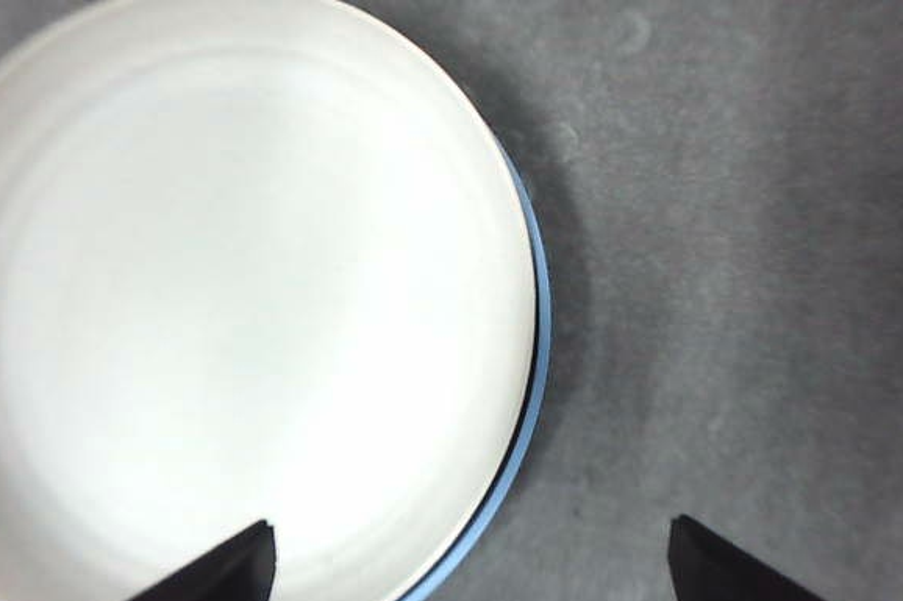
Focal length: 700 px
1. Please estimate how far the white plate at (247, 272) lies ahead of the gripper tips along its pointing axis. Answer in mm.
129 millimeters
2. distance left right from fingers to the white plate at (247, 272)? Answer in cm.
left by 7.5 centimeters
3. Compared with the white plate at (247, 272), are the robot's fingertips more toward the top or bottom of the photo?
bottom
